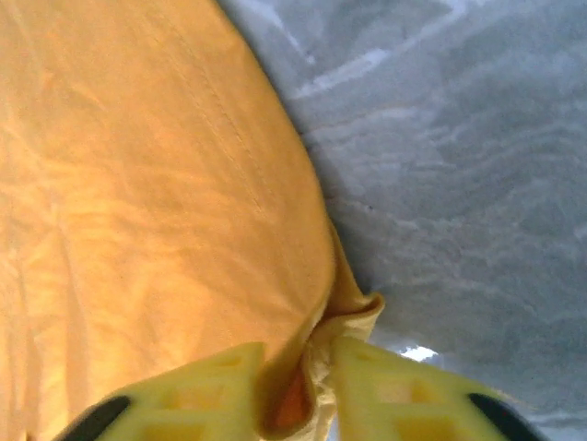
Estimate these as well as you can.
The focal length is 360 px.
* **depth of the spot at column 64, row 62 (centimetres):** 12.6
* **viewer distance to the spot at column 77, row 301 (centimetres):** 17.0
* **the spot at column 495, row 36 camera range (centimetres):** 6.7
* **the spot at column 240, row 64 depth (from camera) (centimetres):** 9.2
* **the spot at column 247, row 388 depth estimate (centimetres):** 6.7
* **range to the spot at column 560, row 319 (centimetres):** 7.7
